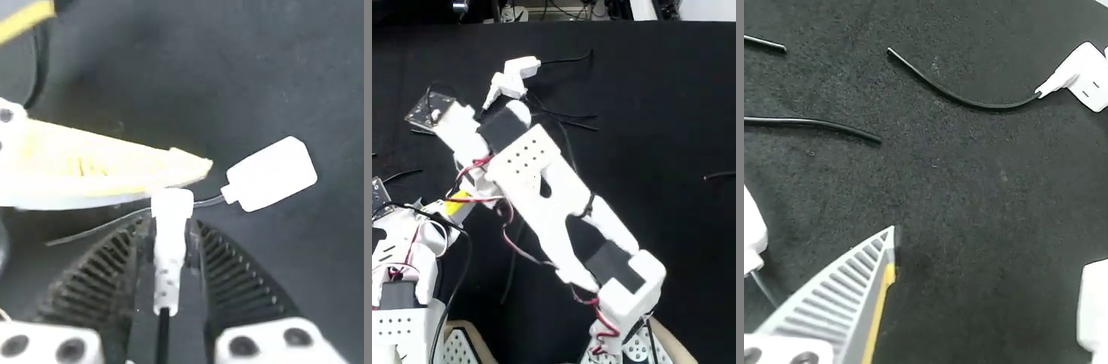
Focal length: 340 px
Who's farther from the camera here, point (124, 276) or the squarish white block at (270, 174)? That's the squarish white block at (270, 174).
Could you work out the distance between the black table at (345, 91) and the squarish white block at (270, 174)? It's about 2.7 inches.
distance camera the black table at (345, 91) Looks like 8.3 inches.
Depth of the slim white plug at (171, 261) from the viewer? It's about 5.0 inches away.
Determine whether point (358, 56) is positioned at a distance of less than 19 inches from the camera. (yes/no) Yes
